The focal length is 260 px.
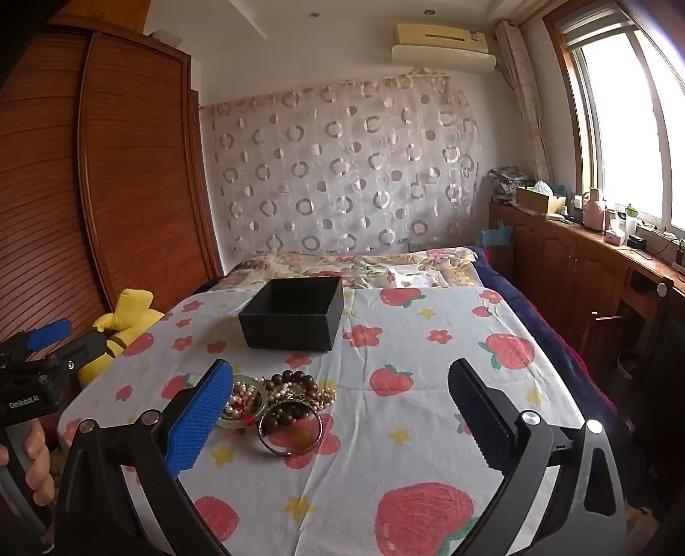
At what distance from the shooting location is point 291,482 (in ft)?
0.58

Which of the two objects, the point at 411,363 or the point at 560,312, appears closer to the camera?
the point at 411,363

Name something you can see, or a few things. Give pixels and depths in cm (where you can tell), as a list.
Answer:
- bed [428, 436]: 20.6 cm
- metal bangle [291, 430]

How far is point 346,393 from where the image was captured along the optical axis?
27.4cm

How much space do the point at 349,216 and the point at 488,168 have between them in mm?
1299

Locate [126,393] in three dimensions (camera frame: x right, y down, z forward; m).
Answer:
(-0.311, 0.152, 0.263)

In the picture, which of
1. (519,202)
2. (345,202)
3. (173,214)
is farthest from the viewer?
(345,202)

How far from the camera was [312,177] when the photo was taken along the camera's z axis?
6.633 ft

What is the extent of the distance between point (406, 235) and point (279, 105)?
1.57 m

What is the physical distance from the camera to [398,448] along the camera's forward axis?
7.94 inches

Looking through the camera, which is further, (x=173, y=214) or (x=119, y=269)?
(x=173, y=214)

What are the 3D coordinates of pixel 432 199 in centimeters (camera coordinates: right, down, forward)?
(74.6, -72.8, 199.6)

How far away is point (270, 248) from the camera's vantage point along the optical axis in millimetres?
2302

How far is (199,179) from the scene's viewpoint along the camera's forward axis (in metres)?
1.23

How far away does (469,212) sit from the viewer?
1980 mm

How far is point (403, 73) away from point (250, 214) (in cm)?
181.8

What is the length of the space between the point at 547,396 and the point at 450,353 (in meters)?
0.14

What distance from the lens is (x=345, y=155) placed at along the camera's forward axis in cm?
192.5
